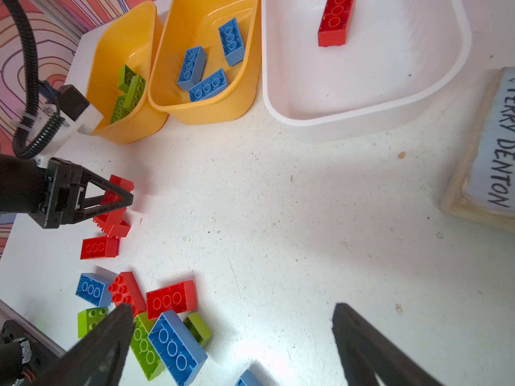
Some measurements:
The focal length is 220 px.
Which side of the white tub at (355, 89) would you tap to send it away from the middle of the picture, right or left?
left
Is 'go right' good advice for getting the gripper to the studded blue brick at (181, 353), judging by the camera view?
no
